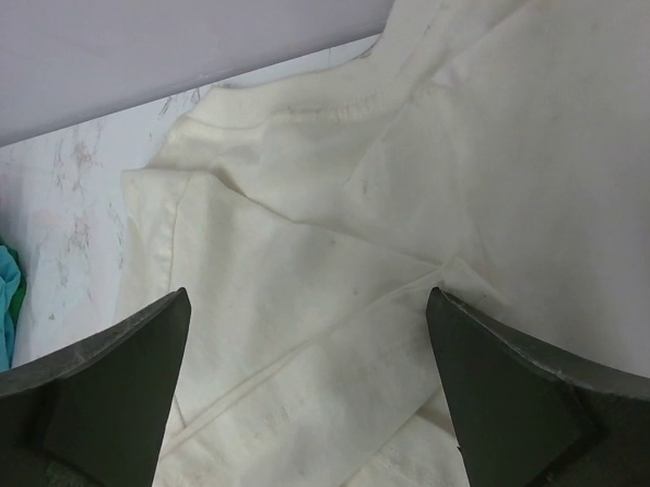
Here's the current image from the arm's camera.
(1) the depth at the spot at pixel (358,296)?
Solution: 0.179 m.
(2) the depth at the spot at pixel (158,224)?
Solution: 0.257 m.
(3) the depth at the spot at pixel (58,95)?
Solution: 0.302 m.
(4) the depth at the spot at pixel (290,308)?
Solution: 0.200 m.
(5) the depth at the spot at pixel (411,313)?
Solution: 0.164 m.
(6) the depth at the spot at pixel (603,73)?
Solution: 0.131 m.
